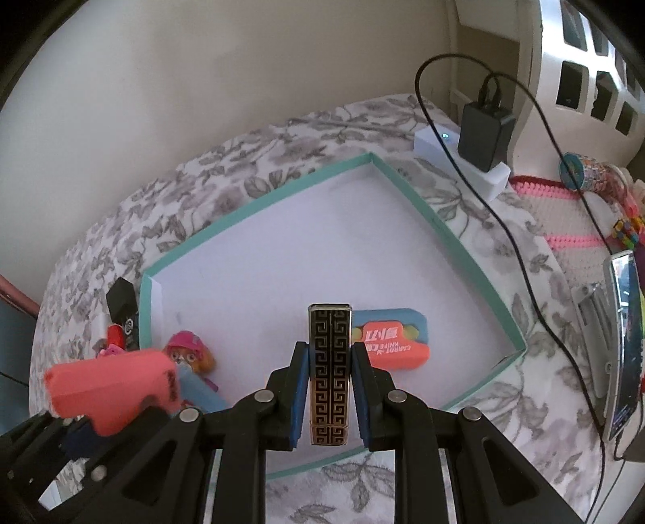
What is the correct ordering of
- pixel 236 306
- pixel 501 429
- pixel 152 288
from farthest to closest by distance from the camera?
pixel 152 288 → pixel 236 306 → pixel 501 429

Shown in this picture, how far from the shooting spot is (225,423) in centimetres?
6.8

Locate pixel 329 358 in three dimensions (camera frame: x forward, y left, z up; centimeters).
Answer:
(11.3, -0.1, -3.5)

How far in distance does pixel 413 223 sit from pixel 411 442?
0.19 metres

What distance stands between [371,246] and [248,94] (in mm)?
389

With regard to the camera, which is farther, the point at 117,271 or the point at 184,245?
the point at 117,271

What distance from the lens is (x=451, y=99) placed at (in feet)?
1.18

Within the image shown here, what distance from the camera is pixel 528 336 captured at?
14.5cm

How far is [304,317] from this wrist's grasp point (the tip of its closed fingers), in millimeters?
68

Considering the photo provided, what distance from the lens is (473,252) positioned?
0.615 ft

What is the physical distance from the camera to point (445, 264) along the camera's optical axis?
186mm

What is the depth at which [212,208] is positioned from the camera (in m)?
0.28

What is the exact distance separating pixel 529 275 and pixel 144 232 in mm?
505

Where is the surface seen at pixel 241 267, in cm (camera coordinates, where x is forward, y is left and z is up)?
(23.0, 8.2, 1.7)

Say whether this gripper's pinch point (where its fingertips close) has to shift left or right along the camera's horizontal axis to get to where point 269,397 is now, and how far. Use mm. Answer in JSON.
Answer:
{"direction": "left", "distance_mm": 21}

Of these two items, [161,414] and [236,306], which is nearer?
[161,414]

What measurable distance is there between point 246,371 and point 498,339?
19.5cm

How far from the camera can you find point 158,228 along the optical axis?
298 mm

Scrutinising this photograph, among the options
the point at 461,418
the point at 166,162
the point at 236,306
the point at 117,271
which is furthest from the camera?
the point at 166,162

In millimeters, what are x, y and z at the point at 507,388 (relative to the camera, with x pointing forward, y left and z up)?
(134, -133, -76)

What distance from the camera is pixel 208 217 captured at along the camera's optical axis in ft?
0.92

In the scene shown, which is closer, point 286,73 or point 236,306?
point 236,306

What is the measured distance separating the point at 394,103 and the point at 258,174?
0.857ft

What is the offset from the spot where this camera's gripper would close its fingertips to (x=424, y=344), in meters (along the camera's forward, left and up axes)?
(0.015, -0.060, -0.001)

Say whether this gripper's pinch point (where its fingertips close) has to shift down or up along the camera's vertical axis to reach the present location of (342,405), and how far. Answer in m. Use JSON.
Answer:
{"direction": "down", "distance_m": 0.024}

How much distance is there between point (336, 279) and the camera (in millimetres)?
202

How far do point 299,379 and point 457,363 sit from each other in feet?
0.40
